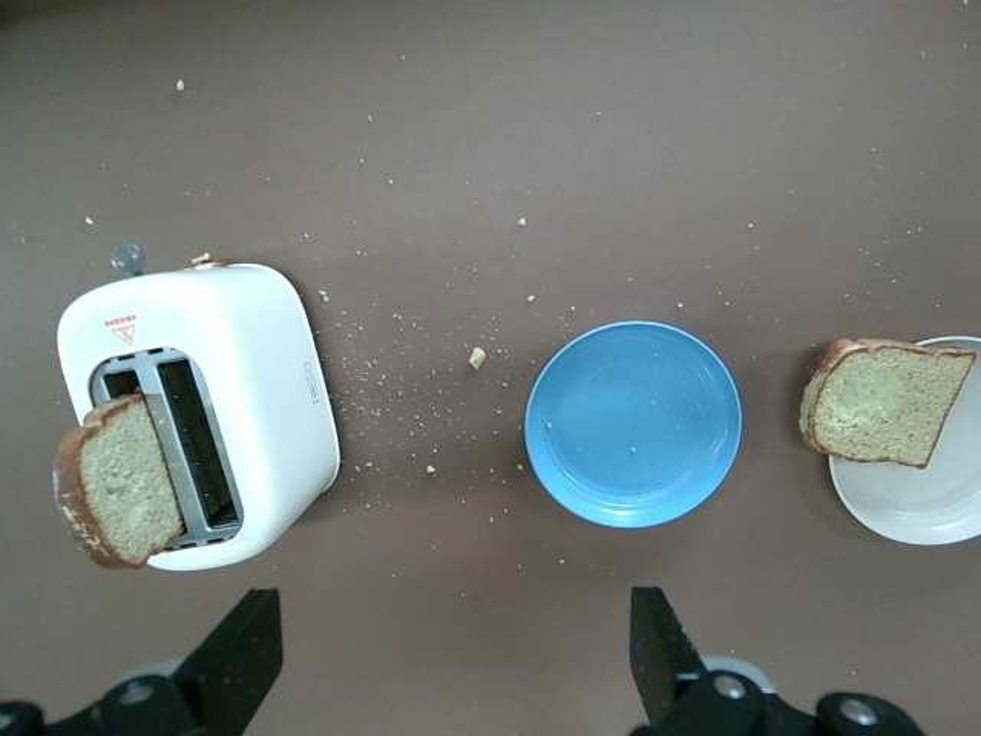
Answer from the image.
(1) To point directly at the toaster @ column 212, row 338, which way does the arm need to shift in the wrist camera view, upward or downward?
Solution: up
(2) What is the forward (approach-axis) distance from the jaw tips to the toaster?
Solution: ~9.9 inches
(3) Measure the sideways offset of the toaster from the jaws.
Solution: left 7.4 inches
